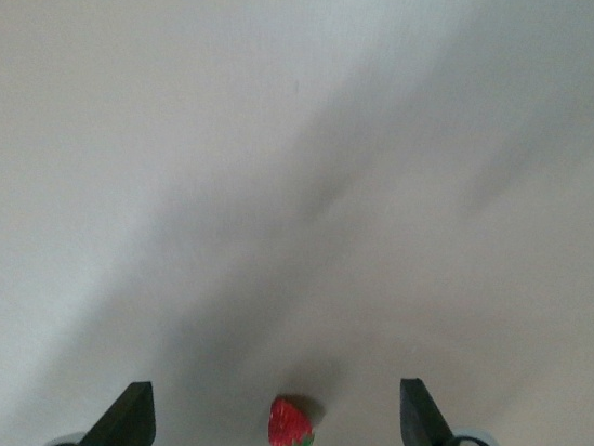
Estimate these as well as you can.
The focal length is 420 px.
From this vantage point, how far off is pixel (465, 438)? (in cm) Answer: 10.4 centimeters
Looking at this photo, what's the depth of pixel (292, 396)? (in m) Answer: 0.294 meters
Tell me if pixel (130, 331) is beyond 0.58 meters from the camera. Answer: no
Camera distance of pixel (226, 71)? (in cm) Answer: 24.2 centimeters
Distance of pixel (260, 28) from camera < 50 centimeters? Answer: yes
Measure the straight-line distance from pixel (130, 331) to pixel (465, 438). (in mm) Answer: 242 millimeters
